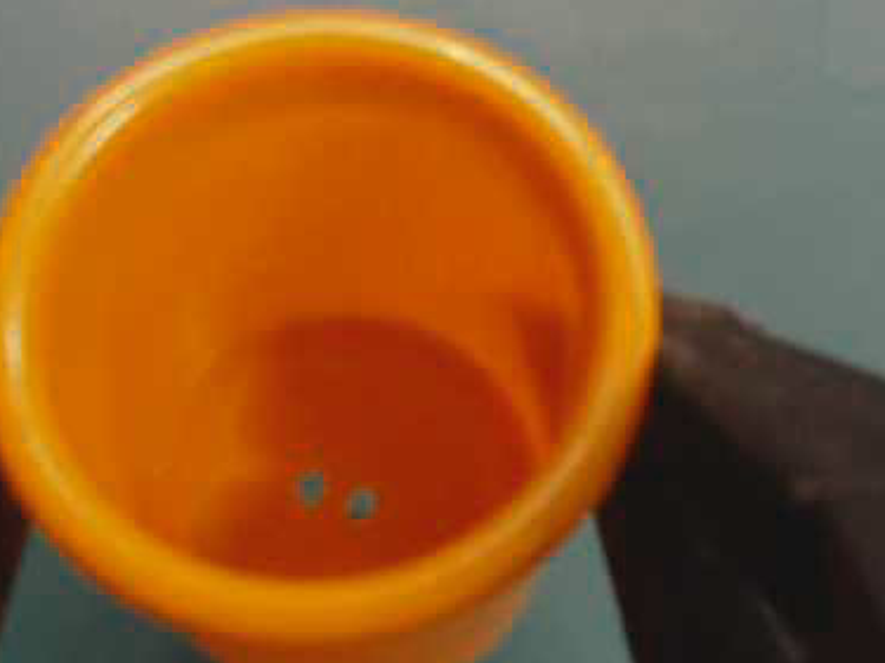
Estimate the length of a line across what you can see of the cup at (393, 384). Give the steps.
Physical span ≈ 5.6 cm
Endpoints: (49, 139), (582, 518)
Span in the image = sqrt((582 - 49)^2 + (518 - 139)^2) = 654 px
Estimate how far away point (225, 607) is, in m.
0.113
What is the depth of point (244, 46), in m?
0.139
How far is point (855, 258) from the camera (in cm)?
21.4
